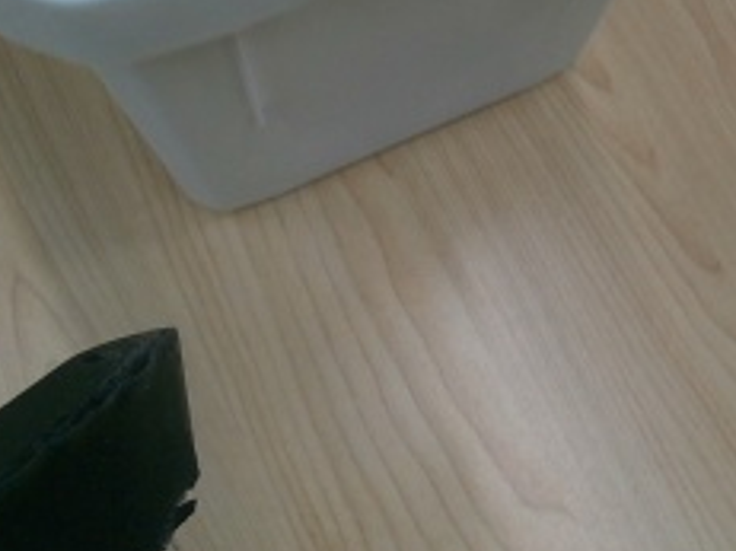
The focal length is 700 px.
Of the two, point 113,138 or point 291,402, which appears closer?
point 291,402

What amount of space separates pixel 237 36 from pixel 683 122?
0.614 ft

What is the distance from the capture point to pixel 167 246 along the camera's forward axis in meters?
0.249

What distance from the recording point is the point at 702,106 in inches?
10.39

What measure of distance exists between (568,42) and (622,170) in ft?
0.173

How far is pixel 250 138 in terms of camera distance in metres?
0.200

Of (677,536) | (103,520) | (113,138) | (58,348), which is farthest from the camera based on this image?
(113,138)

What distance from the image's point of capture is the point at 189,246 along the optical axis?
0.816ft

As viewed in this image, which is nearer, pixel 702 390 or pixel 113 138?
pixel 702 390

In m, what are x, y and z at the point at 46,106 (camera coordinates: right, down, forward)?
(-0.110, -0.058, 0.264)

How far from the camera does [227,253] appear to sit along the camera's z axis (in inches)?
9.76

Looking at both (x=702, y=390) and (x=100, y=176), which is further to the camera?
(x=100, y=176)

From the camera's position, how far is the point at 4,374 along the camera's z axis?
0.237 m

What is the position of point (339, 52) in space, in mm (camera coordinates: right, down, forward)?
(-6, -54, 176)

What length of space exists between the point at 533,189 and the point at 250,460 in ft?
0.452

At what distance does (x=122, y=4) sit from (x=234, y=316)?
0.435 feet

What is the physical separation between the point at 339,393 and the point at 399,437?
25 mm

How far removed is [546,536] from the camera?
0.220 meters

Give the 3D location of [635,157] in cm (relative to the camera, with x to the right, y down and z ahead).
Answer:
(10.3, -4.6, 25.8)

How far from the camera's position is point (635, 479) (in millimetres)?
225

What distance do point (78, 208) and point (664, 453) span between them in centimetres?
21.8

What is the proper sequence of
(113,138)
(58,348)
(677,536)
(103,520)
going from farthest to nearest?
(113,138)
(58,348)
(677,536)
(103,520)

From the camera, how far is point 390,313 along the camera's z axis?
9.51 inches
